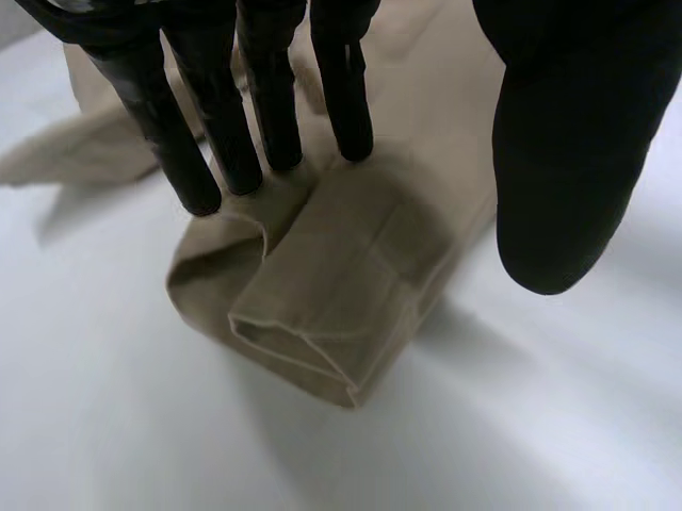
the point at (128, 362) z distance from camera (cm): 19
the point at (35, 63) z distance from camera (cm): 50
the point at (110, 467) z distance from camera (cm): 16
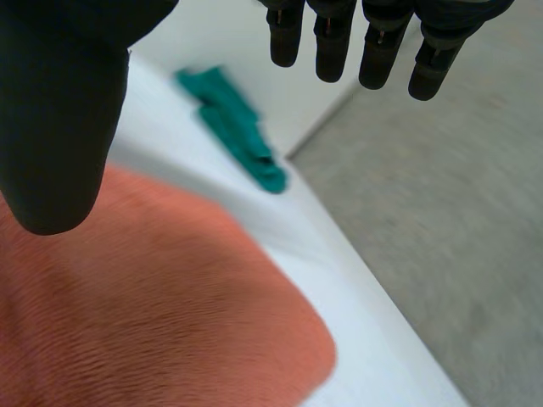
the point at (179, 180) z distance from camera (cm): 39
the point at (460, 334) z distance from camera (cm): 58
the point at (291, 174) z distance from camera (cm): 86
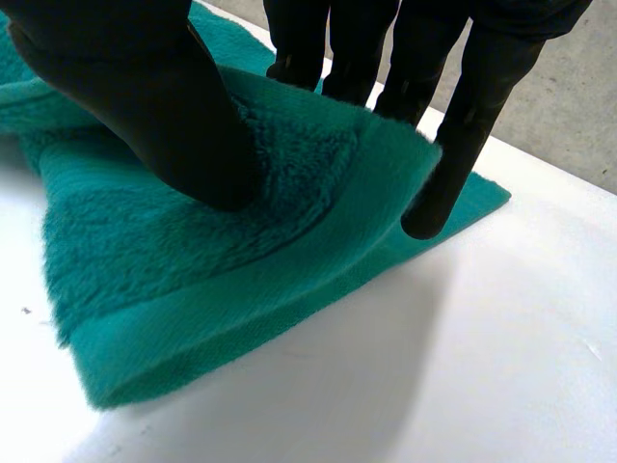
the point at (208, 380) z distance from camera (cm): 11
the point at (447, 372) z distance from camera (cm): 14
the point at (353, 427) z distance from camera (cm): 11
